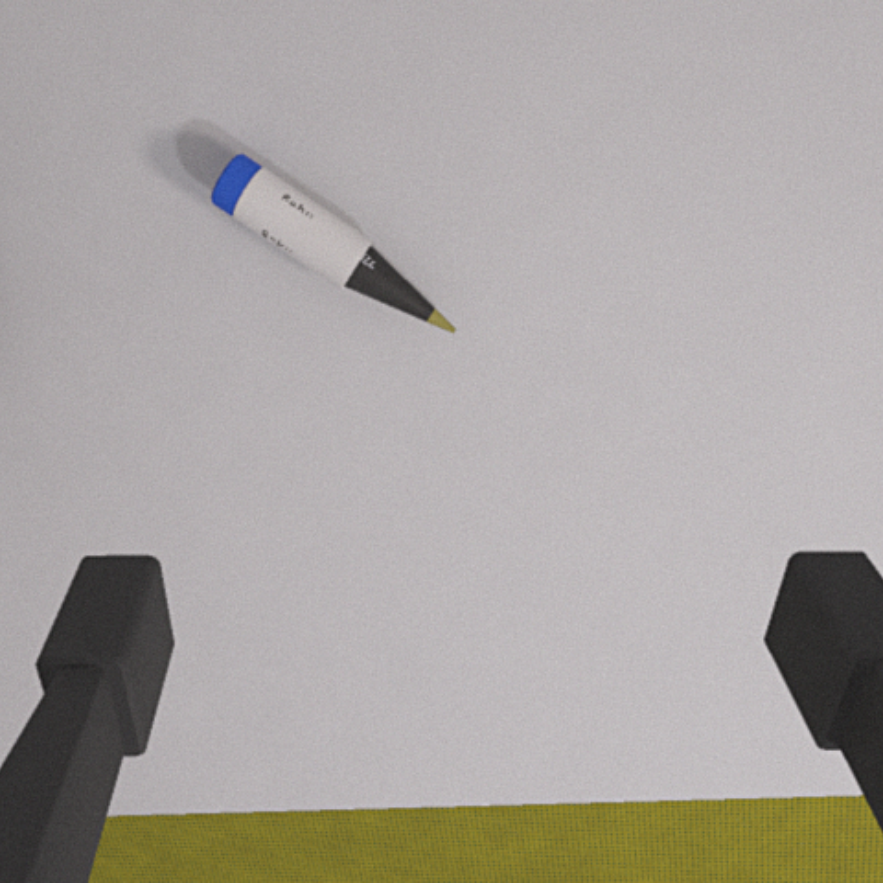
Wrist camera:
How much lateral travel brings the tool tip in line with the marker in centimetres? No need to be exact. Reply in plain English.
Approximately 3 cm to the left.
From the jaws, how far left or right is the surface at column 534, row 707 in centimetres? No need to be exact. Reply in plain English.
About 5 cm to the right, I think.
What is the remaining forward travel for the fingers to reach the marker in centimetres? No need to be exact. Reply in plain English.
The marker is 19 cm ahead.
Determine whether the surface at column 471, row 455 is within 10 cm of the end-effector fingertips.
No.
